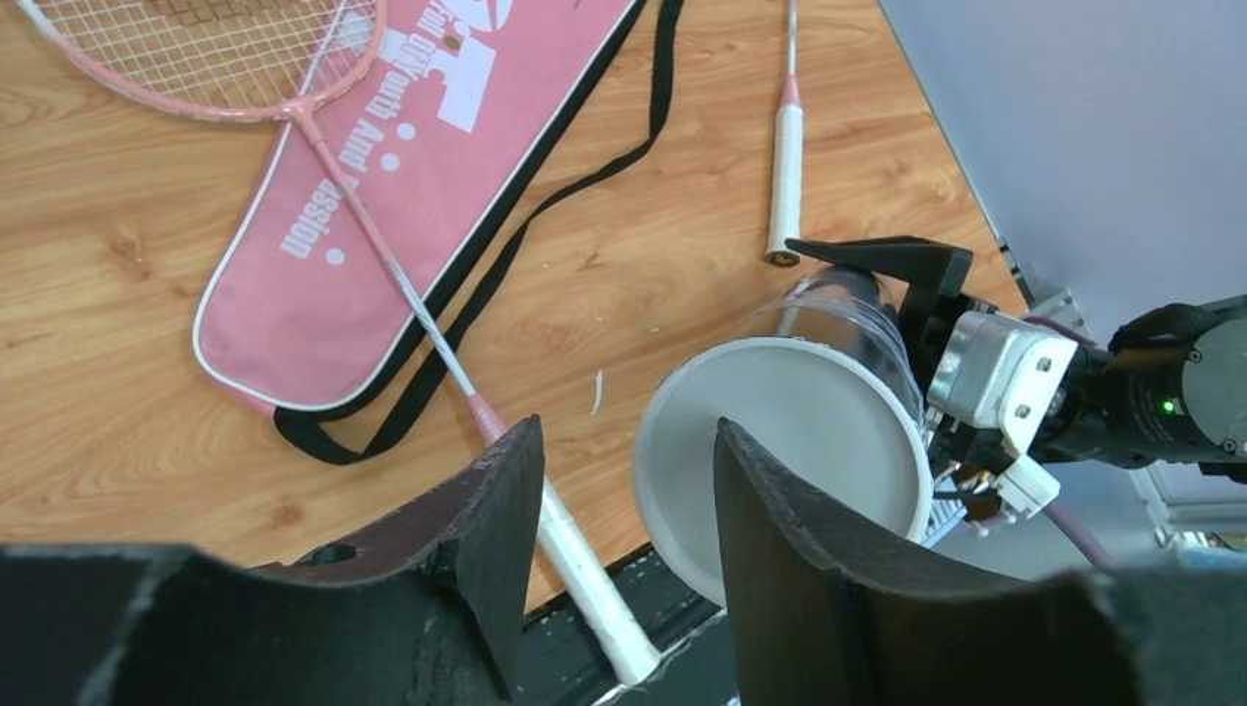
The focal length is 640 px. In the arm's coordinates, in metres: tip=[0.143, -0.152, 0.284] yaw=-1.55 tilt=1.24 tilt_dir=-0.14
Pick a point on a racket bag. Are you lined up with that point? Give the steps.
Racket bag: at (443, 128)
Where the gripper would land if it went straight down: (628, 433)
Offset right in the picture: about -0.027 m
Offset up in the picture: about 0.254 m
Picture right, in the arm's axes = (cos(yaw), sin(yaw)) = (cos(-1.55), sin(-1.55)) = (0.021, -1.000)
Picture up, in the arm's axes = (-sin(yaw), cos(yaw)) = (1.000, 0.021)
Move = offset right * picture right + offset up * picture up = -0.027 * (0.021, -1.000) + 0.254 * (1.000, 0.021) = (0.253, 0.032) m
Target = tip + move = (0.143, -0.152) + (0.253, 0.032) = (0.396, -0.120) m
Distance to move = sqrt(0.253^2 + 0.032^2) = 0.255 m
Lined up (within 0.02 m)? 0.255 >= 0.02, so no
